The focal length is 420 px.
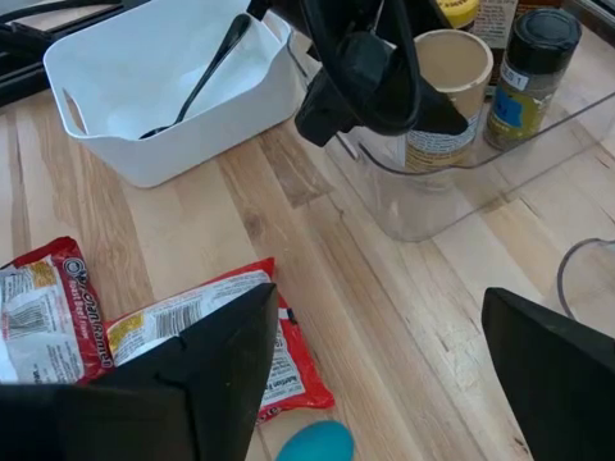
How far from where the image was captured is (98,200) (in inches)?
15.86

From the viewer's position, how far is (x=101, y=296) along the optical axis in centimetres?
35.3

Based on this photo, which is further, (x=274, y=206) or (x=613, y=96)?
(x=274, y=206)

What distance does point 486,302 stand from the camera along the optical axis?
0.103 m

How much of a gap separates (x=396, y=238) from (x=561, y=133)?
0.141 meters

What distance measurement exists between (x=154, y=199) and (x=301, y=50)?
0.191 metres

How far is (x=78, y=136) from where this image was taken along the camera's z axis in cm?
33.7

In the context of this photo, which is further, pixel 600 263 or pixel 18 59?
pixel 18 59

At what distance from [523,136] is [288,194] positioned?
203mm

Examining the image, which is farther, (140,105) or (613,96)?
(140,105)

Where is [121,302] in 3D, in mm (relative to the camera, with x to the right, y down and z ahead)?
(-149, 58, 347)

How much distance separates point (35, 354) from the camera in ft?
0.966

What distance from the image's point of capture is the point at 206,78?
0.423 metres

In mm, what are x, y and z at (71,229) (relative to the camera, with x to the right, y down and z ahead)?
(-211, 0, 391)

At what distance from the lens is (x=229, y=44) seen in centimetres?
43.3

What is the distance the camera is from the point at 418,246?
325 mm

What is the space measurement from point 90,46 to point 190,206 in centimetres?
18.0

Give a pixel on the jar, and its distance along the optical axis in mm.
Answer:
(447, 88), 246 mm
